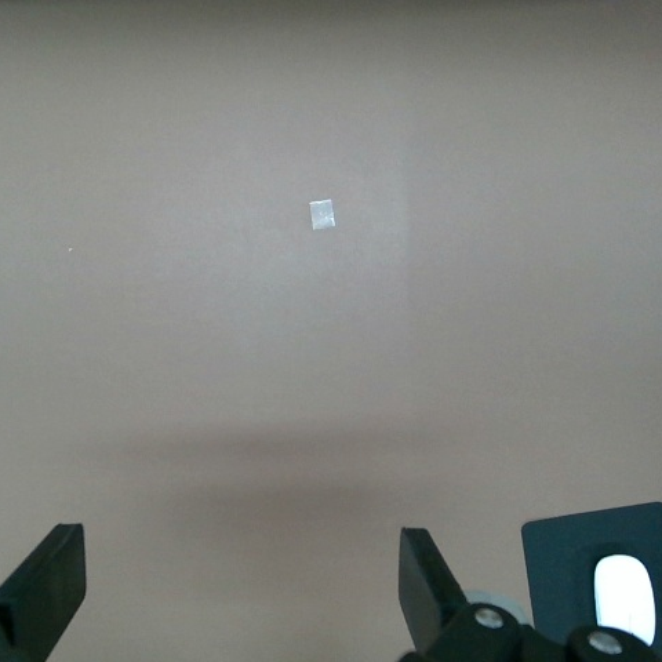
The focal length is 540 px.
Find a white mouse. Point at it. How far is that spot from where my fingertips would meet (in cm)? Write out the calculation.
Where the fingertips would meet: at (243, 539), depth ≈ 16.4 cm
White mouse: at (624, 589), depth ≈ 57.4 cm
Forward = object depth - fingertip depth = 57.4 - 16.4 = 41.0 cm
Right of the fingertips ≈ 38.6 cm
Down from the fingertips ≈ 21.1 cm
Distance = sqrt(forward^2 + right^2 + down^2) = sqrt(41.0^2 + 38.6^2 + 21.1^2) = 60.1 cm
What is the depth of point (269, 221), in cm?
58.2
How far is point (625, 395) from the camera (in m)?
0.581
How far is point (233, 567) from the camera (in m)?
0.601
